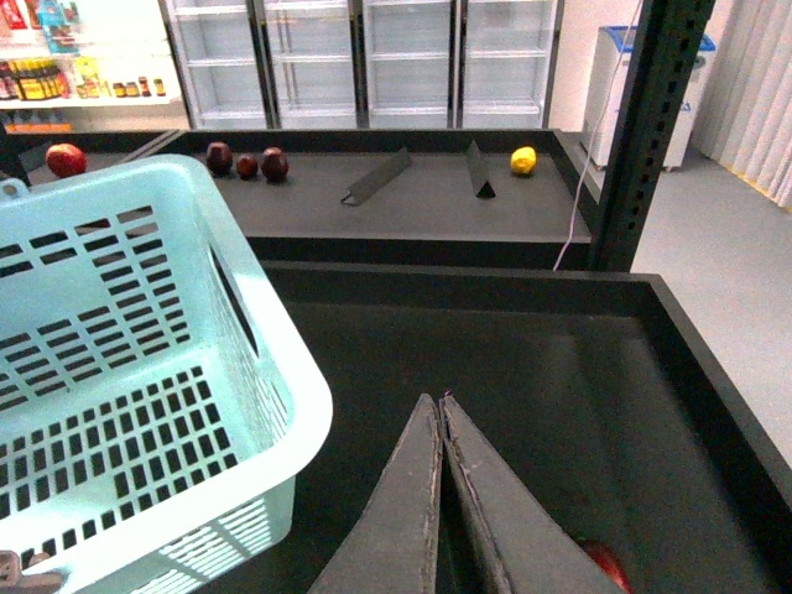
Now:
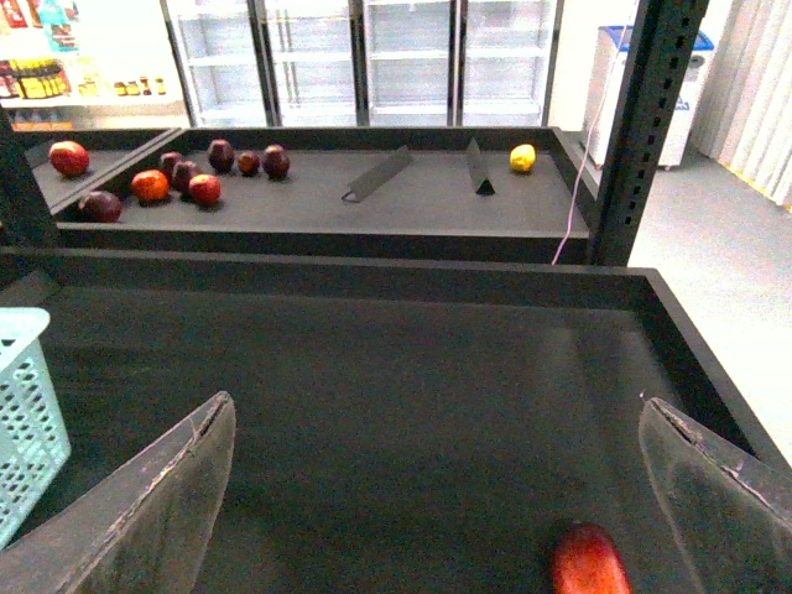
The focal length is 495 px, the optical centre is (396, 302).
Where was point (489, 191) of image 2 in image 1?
[490, 194]
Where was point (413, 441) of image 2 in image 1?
hidden
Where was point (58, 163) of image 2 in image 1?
[55, 166]
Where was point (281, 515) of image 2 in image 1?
hidden
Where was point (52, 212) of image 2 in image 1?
hidden
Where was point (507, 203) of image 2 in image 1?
[509, 207]
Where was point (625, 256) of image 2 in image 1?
[628, 262]
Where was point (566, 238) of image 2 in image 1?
[568, 243]
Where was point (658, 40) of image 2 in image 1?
[662, 43]
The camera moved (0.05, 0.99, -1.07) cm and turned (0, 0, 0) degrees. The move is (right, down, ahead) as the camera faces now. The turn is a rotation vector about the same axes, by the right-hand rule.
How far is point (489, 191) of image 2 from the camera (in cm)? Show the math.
Same point in image 1: (490, 194)
Lens distortion: small
Corrected for the turn = (490, 194) rotated by (0, 0, 0) degrees = (490, 194)
Parallax in y = 194 − 191 = 3 px, too small to triangulate
Estimated depth ≈ 123.1 cm
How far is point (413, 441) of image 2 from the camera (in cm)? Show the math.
Same point in image 1: hidden, so can't triangulate
Estimated depth ≈ 59.9 cm
